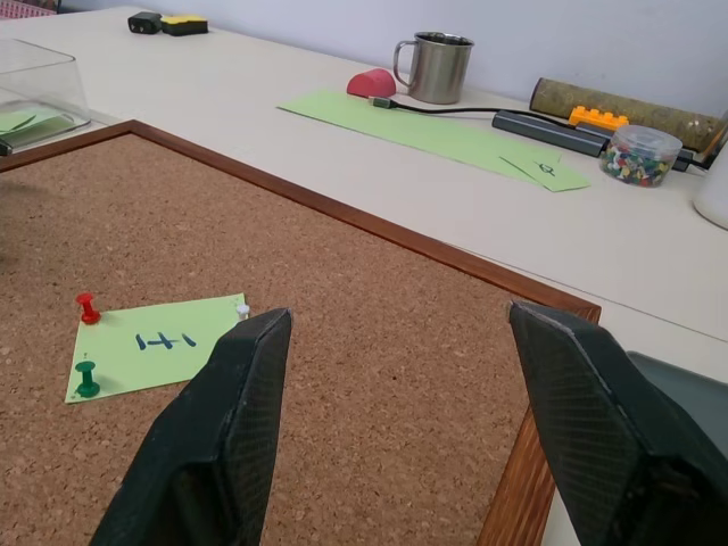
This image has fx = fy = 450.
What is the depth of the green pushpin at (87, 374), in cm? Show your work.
Actual size ≈ 1.5 cm
Endpoints: (87, 361), (87, 397)
Size in pixels = 397 - 361 = 36 px
Distance from the camera = focal length · actual size / size in pixels = 450 · 1.5 / 36 = 18.8 cm
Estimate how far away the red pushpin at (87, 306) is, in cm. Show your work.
Actual size ≈ 1.5 cm
Endpoints: (84, 292), (92, 323)
Size in pixels = √((92 - 84)² + (323 - 292)²) = 32 px
Distance from the camera = focal length · actual size / size in pixels = 450 · 1.5 / 32 = 21.1 cm
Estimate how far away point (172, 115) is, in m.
0.435
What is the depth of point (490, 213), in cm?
35.1
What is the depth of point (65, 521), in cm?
14.0
